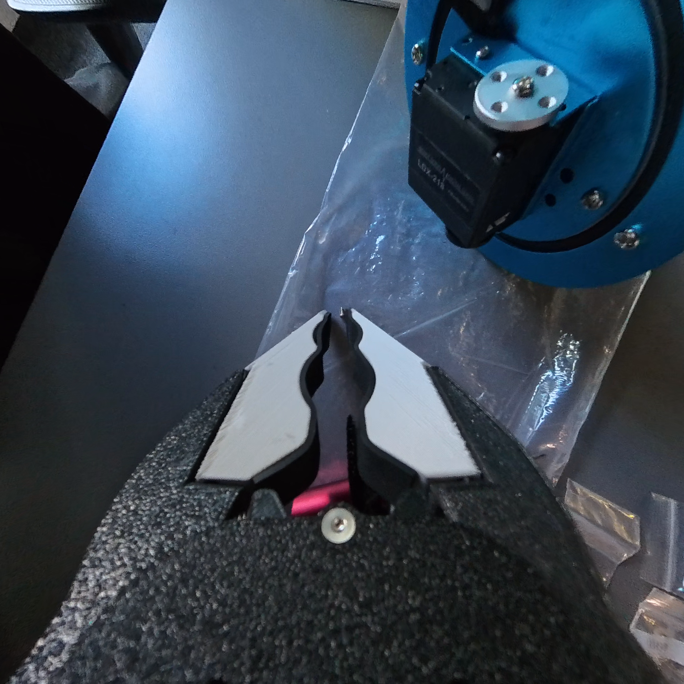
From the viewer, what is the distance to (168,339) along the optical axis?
0.160 m

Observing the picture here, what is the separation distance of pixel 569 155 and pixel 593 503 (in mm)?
158

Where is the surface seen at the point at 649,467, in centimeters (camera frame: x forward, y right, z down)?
(14.2, 15.3, 6.2)

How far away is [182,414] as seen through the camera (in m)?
0.157

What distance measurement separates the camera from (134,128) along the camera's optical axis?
16.7 cm

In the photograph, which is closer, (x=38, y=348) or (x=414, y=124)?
(x=414, y=124)

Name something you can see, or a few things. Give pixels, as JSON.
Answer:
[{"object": "clear plastic bag", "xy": [462, 333]}]

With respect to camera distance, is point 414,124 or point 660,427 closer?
point 414,124

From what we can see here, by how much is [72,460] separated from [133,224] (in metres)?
0.136

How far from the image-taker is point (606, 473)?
0.470 feet

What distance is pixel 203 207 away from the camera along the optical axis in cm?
16.3

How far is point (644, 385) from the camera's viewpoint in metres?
0.145

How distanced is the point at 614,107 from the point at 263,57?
182mm

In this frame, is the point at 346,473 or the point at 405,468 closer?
the point at 405,468

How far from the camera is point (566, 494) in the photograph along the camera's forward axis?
0.471ft

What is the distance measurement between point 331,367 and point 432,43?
135mm

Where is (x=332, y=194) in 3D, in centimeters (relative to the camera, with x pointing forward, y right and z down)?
(15.9, -0.5, -8.2)

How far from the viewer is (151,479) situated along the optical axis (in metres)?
0.063
